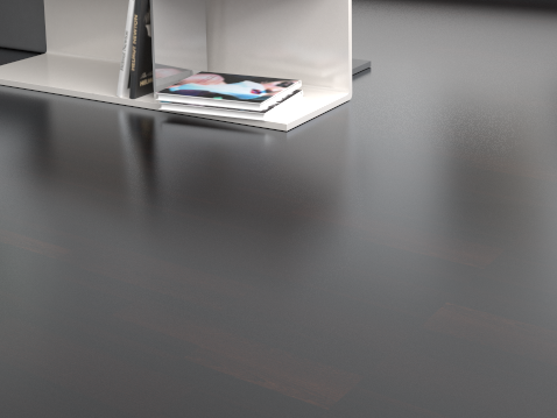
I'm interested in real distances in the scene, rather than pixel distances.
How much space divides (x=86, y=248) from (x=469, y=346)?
62cm

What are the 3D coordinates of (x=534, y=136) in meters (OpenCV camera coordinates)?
(0.52, -0.15, 2.12)

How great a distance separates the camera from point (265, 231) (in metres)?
1.68

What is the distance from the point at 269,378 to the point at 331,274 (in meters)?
0.30

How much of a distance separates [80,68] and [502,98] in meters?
1.09

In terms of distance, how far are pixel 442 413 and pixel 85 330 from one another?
473 millimetres

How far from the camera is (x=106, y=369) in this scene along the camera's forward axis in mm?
1285

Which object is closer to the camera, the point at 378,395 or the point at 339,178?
the point at 378,395

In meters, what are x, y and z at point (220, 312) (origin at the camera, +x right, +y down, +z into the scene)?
(-0.08, 0.13, 1.42)

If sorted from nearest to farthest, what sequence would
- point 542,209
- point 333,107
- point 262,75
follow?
point 542,209 < point 333,107 < point 262,75

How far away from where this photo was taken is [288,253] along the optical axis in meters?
1.60

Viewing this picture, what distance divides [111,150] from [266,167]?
334 mm

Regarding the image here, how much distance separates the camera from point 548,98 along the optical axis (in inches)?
94.3

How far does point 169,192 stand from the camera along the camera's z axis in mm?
1848

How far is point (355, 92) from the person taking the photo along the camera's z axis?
2473 mm

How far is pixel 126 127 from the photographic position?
87.8 inches

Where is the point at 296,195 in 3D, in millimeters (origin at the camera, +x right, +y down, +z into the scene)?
(31, -25, 1828)

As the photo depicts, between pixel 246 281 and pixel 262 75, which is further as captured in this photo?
pixel 262 75

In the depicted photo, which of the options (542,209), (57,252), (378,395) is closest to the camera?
(378,395)

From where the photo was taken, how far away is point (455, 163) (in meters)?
1.97

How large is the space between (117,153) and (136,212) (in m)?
0.34

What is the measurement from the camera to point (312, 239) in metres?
1.64

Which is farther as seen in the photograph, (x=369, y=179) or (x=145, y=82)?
(x=145, y=82)
